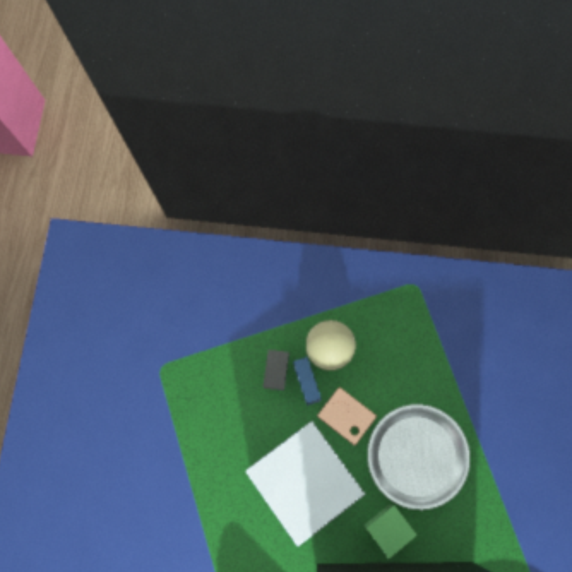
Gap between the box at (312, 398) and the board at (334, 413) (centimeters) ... 0.9
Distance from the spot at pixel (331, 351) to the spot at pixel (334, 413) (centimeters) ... 9.6
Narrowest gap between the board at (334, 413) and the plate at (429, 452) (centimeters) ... 1.0
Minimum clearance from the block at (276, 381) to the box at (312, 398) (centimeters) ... 0.9
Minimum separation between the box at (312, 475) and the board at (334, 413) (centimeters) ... 1.5
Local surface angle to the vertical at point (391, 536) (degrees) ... 90
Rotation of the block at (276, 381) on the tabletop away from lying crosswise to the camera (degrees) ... 82
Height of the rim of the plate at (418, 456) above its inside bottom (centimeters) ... 1.3
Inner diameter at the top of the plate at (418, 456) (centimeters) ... 12.8
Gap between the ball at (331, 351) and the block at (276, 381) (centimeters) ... 2.7
